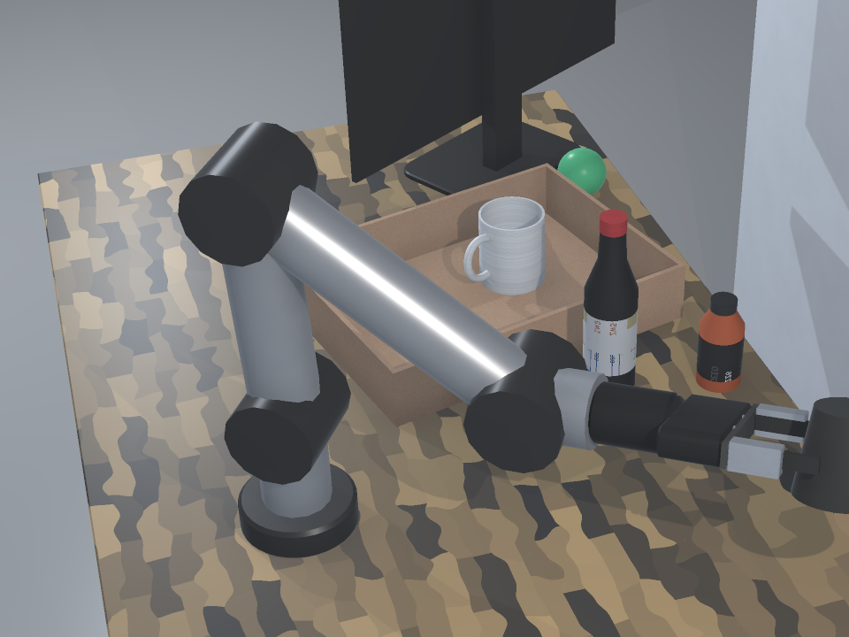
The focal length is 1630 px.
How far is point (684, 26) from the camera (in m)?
4.296
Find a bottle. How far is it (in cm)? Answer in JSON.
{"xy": [721, 345], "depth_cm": 183.0}
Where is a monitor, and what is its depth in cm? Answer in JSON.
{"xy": [458, 80], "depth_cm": 219.4}
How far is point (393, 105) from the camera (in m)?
2.115
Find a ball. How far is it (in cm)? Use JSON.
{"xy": [584, 169], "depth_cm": 219.6}
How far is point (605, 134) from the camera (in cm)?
382.5
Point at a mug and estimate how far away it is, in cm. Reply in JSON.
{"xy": [509, 246], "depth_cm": 200.4}
